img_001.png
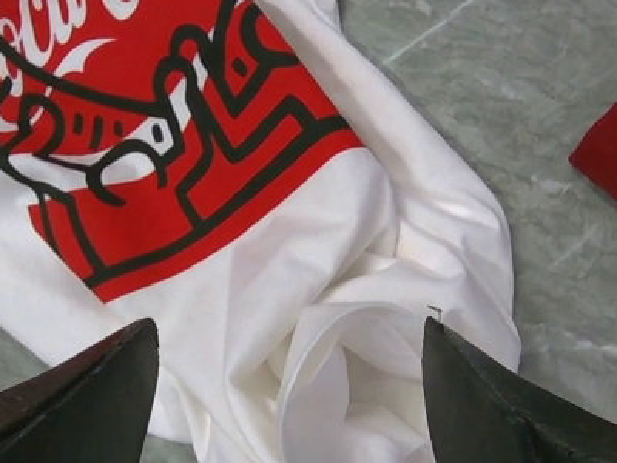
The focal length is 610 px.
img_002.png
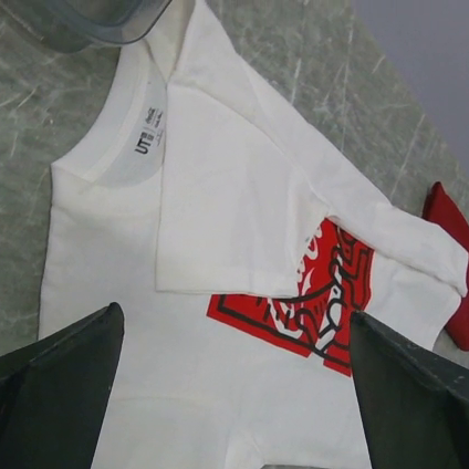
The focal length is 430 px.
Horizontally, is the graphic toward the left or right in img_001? Left
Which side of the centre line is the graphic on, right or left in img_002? Right
